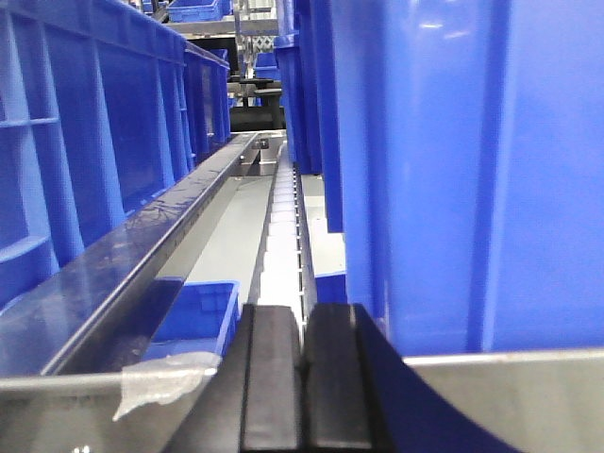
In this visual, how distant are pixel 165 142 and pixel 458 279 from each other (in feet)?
1.207

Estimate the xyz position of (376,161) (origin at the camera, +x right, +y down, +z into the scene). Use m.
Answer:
(0.029, -0.019, 0.174)

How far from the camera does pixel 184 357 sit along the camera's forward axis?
18.6cm

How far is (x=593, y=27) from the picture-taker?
143mm

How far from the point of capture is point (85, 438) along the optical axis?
169 mm

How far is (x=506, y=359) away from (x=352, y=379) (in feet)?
0.359

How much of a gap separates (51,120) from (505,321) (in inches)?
9.22

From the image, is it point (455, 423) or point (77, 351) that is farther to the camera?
point (77, 351)

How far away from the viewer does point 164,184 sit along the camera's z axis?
51.1 centimetres

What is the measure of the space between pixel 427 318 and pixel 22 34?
22.6 centimetres

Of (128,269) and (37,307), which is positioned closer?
(37,307)

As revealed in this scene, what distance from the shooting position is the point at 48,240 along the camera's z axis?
9.16 inches

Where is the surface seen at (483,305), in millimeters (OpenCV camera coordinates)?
(69, 35, 176)

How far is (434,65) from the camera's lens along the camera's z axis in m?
0.152

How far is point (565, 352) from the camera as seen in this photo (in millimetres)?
177

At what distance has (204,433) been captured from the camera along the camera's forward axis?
0.069 metres

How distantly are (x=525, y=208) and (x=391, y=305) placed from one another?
60 millimetres

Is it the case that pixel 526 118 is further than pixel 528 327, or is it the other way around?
pixel 528 327

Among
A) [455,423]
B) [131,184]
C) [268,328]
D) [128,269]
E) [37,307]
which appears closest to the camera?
[455,423]

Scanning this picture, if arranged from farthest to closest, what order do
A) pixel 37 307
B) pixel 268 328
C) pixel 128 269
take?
1. pixel 128 269
2. pixel 37 307
3. pixel 268 328

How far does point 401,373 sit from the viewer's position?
0.082 m

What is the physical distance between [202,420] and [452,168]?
0.403 ft

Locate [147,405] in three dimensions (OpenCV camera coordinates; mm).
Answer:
(-54, 69, 168)
